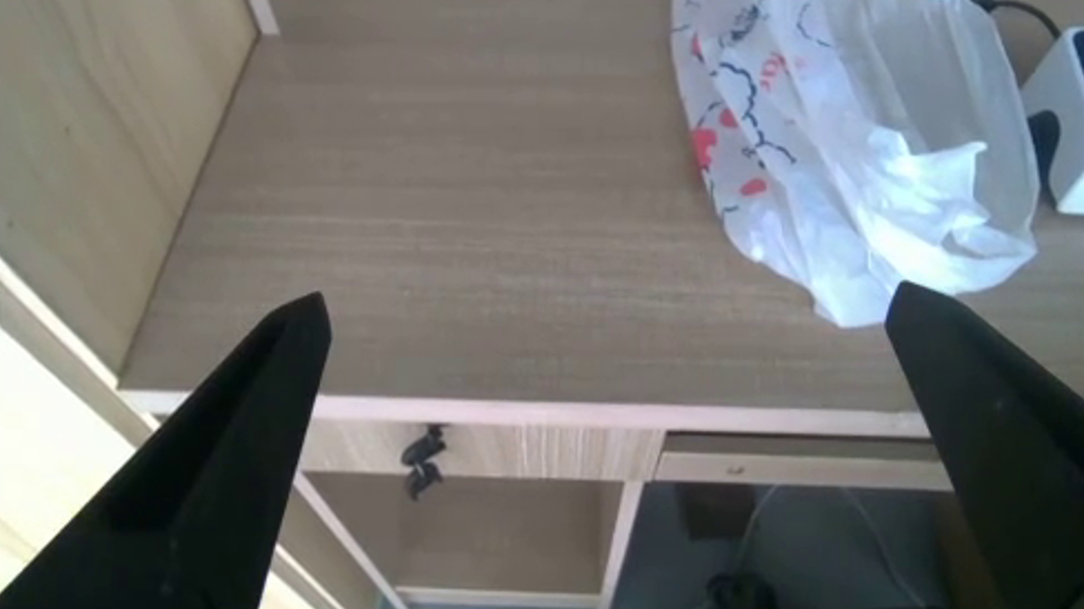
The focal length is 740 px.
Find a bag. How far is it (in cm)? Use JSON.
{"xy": [849, 132], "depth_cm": 34.1}
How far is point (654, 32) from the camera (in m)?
0.573
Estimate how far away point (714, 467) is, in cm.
50.0
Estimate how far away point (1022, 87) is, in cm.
54.3
